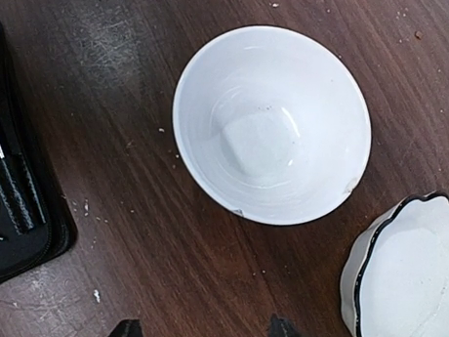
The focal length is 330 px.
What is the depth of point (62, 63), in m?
0.236
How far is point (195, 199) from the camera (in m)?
0.226
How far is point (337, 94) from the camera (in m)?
0.193
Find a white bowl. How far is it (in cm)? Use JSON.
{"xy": [271, 125], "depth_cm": 23.2}
